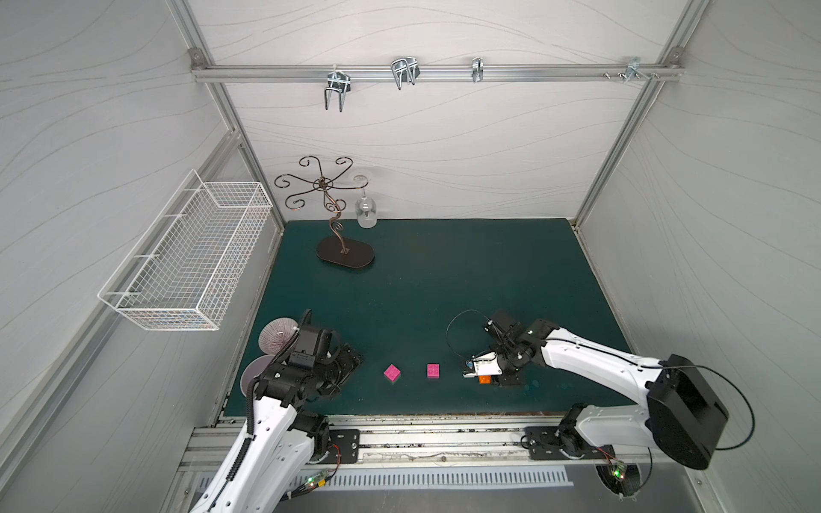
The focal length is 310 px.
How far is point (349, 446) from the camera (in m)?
0.743
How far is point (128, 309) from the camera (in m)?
0.571
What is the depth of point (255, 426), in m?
0.480
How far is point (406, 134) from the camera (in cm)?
97.1
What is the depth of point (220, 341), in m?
0.886
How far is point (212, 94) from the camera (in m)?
0.855
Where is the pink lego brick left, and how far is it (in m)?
(392, 373), 0.828 m
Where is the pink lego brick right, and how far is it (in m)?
(432, 370), 0.851 m
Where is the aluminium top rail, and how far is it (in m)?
(199, 73), 0.788 m
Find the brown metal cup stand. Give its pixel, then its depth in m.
(338, 250), 1.116 m
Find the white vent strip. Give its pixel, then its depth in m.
(335, 479), 0.712 m
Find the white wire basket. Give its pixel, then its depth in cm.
(184, 273), 69.2 cm
